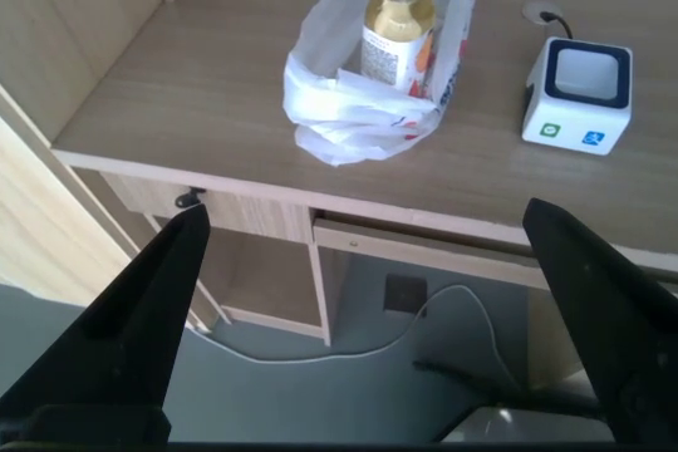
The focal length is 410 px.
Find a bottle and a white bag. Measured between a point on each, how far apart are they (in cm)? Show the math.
Bottle: at (399, 19), depth: about 38.3 cm
White bag: at (360, 119), depth: about 43.3 cm
Offset in the image plane: about 8.7 cm
Depth offset = 43.3 - 38.3 = 5.0 cm
Distance = sqrt(offset in the image plane^2 + depth offset^2) = sqrt(8.7^2 + 5.0^2) = 10.0 cm
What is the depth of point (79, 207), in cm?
59.8
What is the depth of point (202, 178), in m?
0.482
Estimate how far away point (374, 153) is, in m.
0.430
